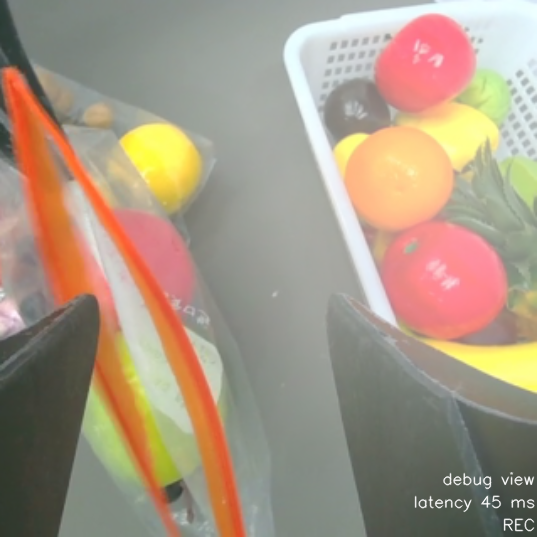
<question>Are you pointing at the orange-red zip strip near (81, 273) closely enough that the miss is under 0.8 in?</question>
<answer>No.</answer>
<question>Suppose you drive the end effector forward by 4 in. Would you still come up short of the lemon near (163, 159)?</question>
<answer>Yes.</answer>
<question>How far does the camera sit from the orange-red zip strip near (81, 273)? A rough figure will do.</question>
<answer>6 in.</answer>
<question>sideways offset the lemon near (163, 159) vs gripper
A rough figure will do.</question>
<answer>2 in to the left.</answer>
